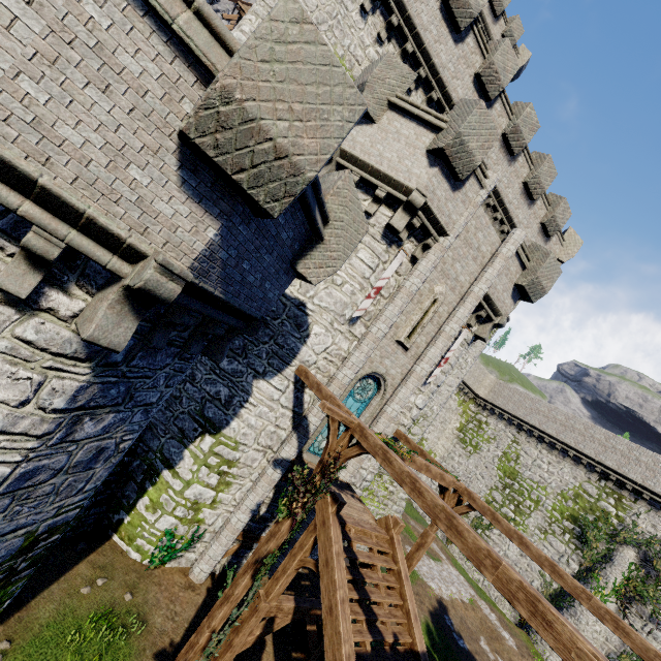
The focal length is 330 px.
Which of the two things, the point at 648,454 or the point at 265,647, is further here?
the point at 648,454

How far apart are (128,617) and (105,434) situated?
21.4ft

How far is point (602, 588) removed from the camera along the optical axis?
2212 centimetres

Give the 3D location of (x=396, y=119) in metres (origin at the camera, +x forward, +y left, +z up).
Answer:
(10.91, -2.17, 6.97)

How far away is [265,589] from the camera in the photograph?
28.9 ft

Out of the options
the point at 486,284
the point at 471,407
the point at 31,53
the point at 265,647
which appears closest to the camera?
the point at 31,53

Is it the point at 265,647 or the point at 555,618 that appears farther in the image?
the point at 265,647

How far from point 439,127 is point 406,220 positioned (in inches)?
121

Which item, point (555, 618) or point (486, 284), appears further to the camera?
point (486, 284)

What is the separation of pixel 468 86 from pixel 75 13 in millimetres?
15703

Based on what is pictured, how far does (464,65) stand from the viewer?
45.2ft

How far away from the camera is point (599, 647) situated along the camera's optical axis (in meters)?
21.5

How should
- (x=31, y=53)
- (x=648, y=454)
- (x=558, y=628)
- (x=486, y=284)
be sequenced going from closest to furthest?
1. (x=31, y=53)
2. (x=558, y=628)
3. (x=486, y=284)
4. (x=648, y=454)

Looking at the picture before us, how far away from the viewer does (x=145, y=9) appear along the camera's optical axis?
3359 millimetres

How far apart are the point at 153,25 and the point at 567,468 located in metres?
35.5

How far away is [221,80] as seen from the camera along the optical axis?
3.31 metres

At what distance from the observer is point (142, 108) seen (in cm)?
359

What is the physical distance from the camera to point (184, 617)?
9609mm

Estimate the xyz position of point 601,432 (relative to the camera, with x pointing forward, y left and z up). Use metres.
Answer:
(26.88, -22.05, -8.27)

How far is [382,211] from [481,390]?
30.1 m

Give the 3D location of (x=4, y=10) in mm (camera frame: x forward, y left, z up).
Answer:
(2932, 2890, 2835)

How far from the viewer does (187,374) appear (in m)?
11.0

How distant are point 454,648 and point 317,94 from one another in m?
23.8
